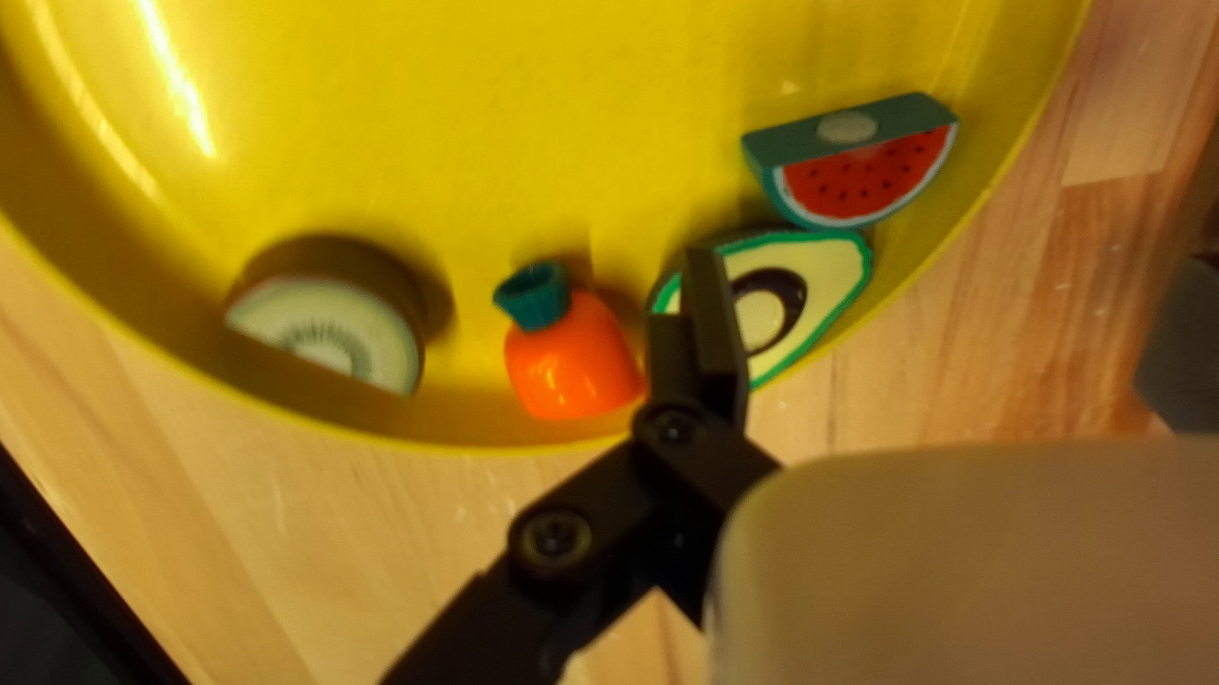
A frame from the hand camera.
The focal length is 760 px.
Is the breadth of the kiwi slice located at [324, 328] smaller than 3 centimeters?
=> no
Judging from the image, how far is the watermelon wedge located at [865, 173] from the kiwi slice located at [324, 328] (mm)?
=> roughly 142 millimeters
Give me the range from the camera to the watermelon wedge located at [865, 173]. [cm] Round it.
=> roughly 19 centimeters
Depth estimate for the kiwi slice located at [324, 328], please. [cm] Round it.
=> roughly 19 centimeters
